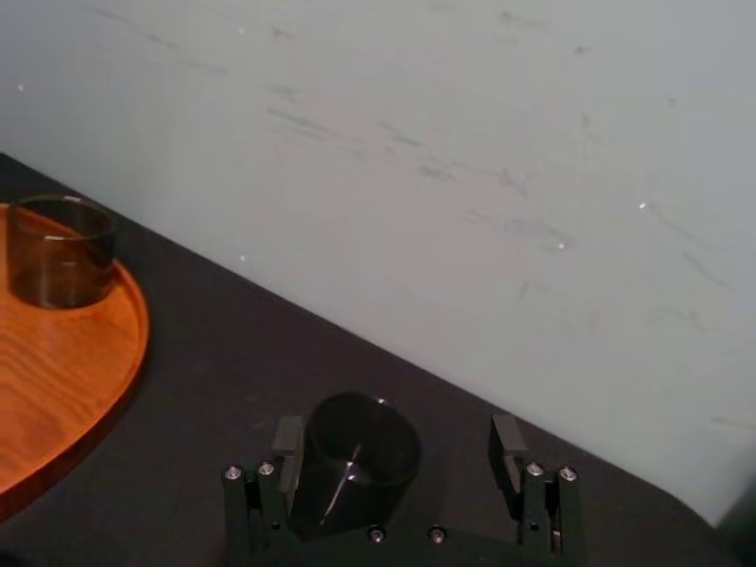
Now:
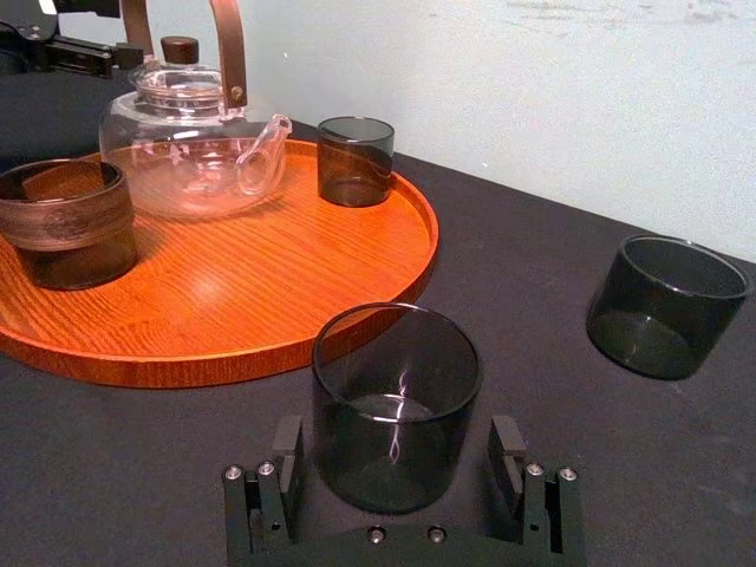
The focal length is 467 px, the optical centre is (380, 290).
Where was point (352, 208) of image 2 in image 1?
[49, 310]
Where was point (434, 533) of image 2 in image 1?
on the gripper
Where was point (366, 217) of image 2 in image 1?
[64, 326]
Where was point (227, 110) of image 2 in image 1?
out of view
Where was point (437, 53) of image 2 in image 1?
[197, 136]
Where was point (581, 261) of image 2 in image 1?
[308, 391]
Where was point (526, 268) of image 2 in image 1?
[245, 402]
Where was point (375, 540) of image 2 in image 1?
on the gripper
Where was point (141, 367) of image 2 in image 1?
out of view
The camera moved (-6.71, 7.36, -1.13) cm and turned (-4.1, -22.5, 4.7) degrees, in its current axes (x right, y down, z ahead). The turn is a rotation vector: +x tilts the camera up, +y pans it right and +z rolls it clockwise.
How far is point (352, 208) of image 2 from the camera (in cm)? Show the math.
In image 1: (49, 310)
Lens distortion: small
With the camera's turn undone = (49, 310) rotated by (4.1, 22.5, -4.7) degrees = (275, 291)
Disparity in y = 291 − 208 = 83 px
Pixels from centre = 291 − 290 = 1 px
Depth = (focal length × move down − pixels from centre × move ahead) / disparity = (467 × 7.36 − 1 × (-1.13)) / 83 = (3437.12 − (-1.13)) / 83 = 3438.25 / 83 = 41.4 cm
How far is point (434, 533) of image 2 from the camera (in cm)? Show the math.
In image 1: it moves with the camera, so can't triangulate
Estimated depth ≈ 12.3 cm
